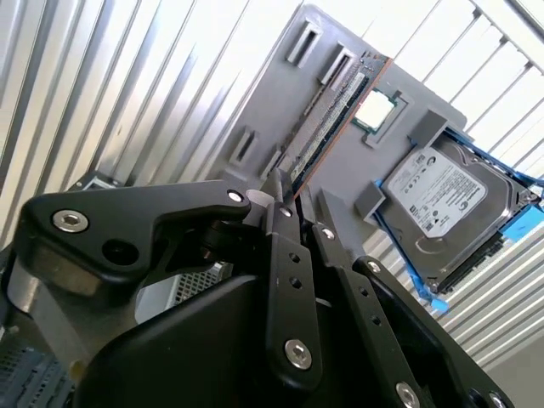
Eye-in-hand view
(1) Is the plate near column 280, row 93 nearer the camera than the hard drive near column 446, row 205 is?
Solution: no
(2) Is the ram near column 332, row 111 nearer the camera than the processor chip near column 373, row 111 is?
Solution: yes
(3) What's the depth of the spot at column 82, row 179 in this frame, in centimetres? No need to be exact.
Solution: 34 cm
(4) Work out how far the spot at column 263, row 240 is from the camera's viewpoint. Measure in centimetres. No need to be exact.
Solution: 10 cm
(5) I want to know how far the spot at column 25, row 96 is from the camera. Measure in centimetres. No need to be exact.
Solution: 32 cm
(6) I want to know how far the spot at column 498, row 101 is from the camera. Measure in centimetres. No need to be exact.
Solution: 34 cm
